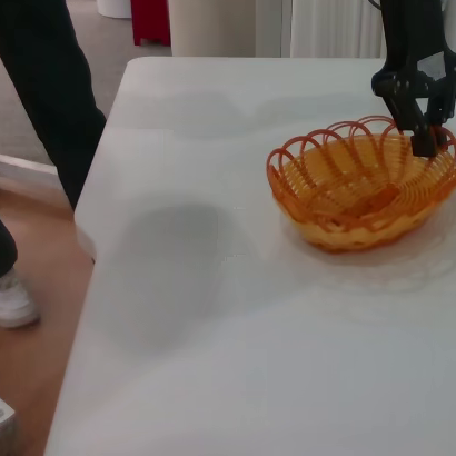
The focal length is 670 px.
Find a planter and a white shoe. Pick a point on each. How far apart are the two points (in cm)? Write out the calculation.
Planter: at (211, 17), depth ≈ 231.7 cm
White shoe: at (7, 303), depth ≈ 152.6 cm
Difference in the image plane ≈ 90.8 cm
Depth difference = 231.7 − 152.6 = 79.1 cm
Distance = √(difference in the image plane² + depth difference²) = √(90.8² + 79.1²) = 120.4 cm
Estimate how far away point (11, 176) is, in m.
2.10
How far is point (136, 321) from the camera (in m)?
0.40
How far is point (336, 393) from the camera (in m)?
0.35
